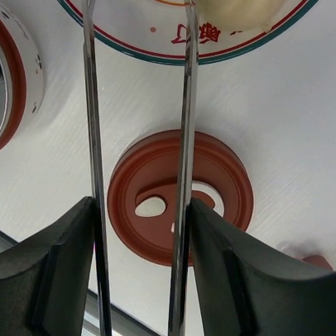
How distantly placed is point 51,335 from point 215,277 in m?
0.05

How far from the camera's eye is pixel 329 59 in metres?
0.23

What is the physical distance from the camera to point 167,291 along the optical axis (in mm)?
308

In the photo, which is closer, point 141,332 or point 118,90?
point 118,90

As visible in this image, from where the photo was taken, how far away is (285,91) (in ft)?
0.78

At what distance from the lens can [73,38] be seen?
0.22m

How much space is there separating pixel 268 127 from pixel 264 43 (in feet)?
0.22

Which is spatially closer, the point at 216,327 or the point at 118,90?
the point at 216,327

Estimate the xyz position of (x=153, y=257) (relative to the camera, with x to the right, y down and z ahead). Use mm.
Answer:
(-13, 75, 273)

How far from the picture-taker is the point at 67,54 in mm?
228

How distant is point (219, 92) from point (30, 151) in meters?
0.16

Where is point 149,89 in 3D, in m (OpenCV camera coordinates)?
(-0.014, -0.058, 0.238)

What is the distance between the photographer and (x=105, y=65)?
0.23m

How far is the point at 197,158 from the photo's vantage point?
24.2 centimetres

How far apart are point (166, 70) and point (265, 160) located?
10.3cm

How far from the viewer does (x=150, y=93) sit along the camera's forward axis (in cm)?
23.9

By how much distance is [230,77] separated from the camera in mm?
234

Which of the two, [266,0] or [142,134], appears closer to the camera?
[266,0]

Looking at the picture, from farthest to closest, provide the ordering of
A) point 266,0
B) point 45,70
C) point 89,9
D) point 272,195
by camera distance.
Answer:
point 272,195, point 45,70, point 89,9, point 266,0

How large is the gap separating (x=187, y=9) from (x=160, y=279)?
8.95 inches

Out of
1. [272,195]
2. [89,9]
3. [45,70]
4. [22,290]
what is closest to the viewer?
[22,290]

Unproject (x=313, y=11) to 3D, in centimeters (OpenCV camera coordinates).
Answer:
(9.6, -10.4, 21.8)

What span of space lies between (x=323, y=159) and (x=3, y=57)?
236mm
